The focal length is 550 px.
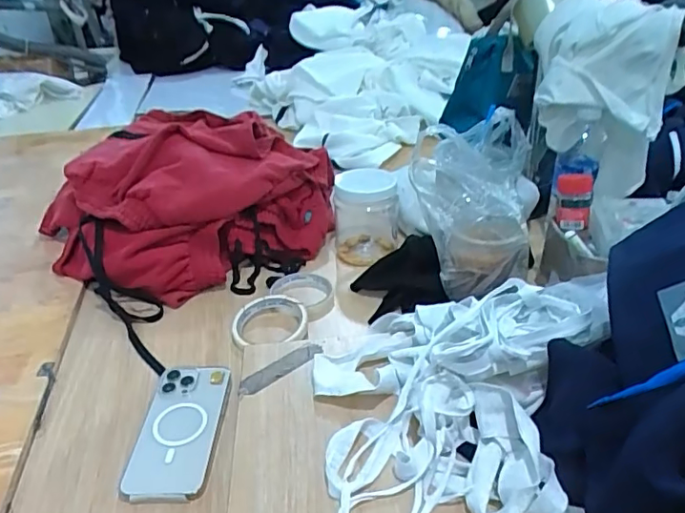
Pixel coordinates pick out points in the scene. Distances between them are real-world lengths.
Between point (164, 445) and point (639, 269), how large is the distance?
459mm

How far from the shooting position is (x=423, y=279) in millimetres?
739

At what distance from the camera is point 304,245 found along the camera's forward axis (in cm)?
84.0

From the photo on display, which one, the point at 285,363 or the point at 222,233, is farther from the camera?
the point at 222,233

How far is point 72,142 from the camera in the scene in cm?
129.6

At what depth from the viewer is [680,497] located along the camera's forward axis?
324 millimetres

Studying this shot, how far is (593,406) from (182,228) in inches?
22.16

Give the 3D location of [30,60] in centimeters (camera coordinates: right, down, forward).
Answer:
(-89.9, -56.4, 158.0)

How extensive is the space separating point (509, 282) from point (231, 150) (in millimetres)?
471

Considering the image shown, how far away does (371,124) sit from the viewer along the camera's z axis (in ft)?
3.971

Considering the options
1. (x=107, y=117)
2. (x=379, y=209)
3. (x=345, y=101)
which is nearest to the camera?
(x=379, y=209)

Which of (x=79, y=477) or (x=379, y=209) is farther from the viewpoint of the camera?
(x=379, y=209)

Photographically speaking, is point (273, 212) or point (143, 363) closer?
point (143, 363)

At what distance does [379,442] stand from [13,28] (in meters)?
1.661

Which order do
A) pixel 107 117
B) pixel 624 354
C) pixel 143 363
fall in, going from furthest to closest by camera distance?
pixel 107 117, pixel 143 363, pixel 624 354

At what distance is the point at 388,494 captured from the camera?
1.474ft

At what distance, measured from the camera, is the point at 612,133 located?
0.765 metres

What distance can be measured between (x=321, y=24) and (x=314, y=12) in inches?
1.62

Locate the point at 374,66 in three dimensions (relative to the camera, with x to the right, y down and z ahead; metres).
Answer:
(0.079, -0.468, 1.350)

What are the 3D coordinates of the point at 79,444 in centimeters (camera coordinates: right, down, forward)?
(-26.4, 18.9, 55.2)

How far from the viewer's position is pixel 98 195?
2.571 feet

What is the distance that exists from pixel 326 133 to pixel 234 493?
0.865m

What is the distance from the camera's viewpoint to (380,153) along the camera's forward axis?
3.805 ft
